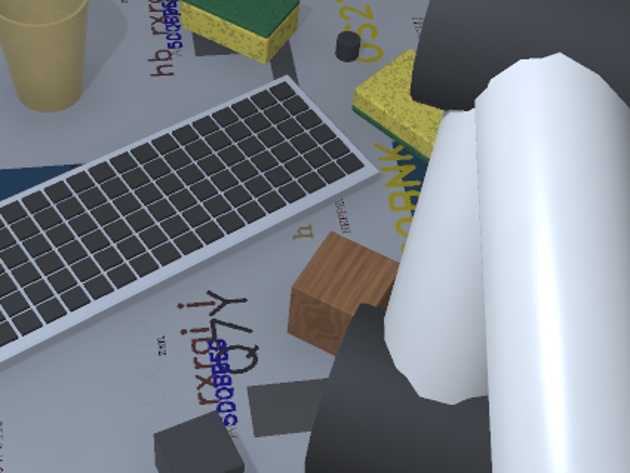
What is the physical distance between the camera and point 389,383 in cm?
62.2

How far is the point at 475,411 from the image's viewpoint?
61.5 centimetres

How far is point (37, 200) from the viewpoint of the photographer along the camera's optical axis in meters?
0.950

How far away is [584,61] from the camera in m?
0.537

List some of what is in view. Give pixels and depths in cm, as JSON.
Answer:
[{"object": "keyboard", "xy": [70, 252], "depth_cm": 92.2}, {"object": "block", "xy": [199, 464], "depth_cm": 79.1}, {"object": "cap", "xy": [347, 46], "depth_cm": 108.2}]

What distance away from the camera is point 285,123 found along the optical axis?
102.0cm

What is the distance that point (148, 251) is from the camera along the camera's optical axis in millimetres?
932

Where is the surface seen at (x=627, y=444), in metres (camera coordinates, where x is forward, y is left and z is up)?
(0.481, -0.121, -0.080)

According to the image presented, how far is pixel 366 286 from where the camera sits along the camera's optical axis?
870 mm

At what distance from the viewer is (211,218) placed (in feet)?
3.136
